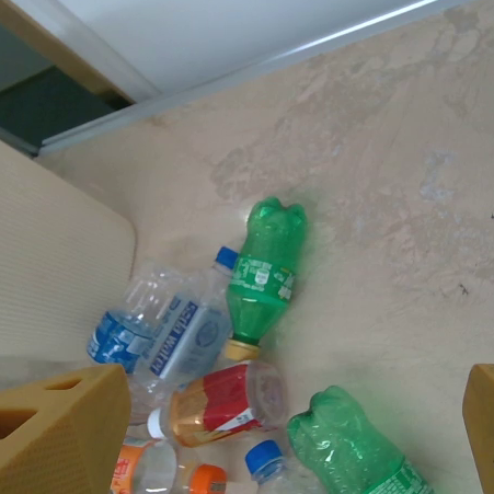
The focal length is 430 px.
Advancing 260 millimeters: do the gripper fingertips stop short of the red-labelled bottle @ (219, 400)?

No

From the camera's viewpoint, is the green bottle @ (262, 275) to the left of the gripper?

Yes

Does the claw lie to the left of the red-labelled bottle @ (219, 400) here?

No

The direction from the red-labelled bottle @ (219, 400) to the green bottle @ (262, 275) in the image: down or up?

up

